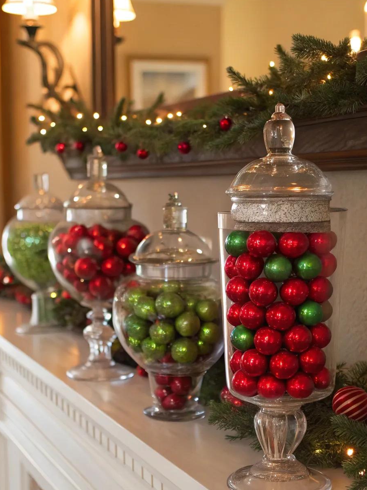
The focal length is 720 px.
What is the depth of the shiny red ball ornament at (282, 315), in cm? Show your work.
Edge pixels: (265, 316), (295, 316)
Physical span ~ 3.1 cm
Span in the image = 295 - 265 = 30 px
Depth = focal length * physical span / span in the image = 720 * 3.1 / 30 = 74.4 cm
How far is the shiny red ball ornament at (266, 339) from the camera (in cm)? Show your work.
Edge pixels: (267, 326), (267, 355)
Physical span ~ 3.0 cm
Span in the image = 355 - 326 = 29 px
Depth = focal length * physical span / span in the image = 720 * 3.0 / 29 = 74.5 cm
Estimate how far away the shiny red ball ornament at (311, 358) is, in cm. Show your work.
Edge pixels: (312, 346), (312, 374)
Physical span ~ 3.0 cm
Span in the image = 374 - 346 = 28 px
Depth = focal length * physical span / span in the image = 720 * 3.0 / 28 = 77.1 cm
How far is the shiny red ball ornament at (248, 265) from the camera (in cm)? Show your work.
Edge pixels: (235, 267), (263, 267)
Physical span ~ 2.9 cm
Span in the image = 263 - 235 = 28 px
Depth = focal length * physical span / span in the image = 720 * 2.9 / 28 = 74.6 cm
